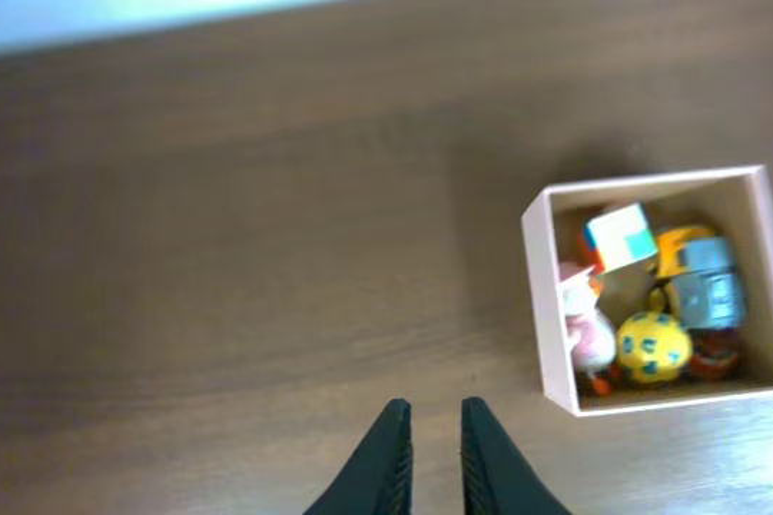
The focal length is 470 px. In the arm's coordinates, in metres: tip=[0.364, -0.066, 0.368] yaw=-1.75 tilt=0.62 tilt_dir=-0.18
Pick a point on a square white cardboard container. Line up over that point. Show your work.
Square white cardboard container: pixel (720, 198)
Where the gripper would land: (438, 353)
Error right in the picture: about 0.262 m
Error up in the picture: about 0.146 m
Picture right, in the arm's axes = (cos(yaw), sin(yaw)) = (cos(-1.75), sin(-1.75)) = (-0.178, -0.984)
Picture up, in the arm's axes = (-sin(yaw), cos(yaw)) = (0.984, -0.178)
Move = error right * picture right + error up * picture up = 0.262 * (-0.178, -0.984) + 0.146 * (0.984, -0.178) = (0.097, -0.284) m
Goal = tip + move = (0.364, -0.066) + (0.097, -0.284) = (0.461, -0.350) m
Distance to move = sqrt(0.097^2 + (-0.284)^2) = 0.300 m
Lined up to begin with (within 0.02 m)? 0.300 >= 0.02, so no
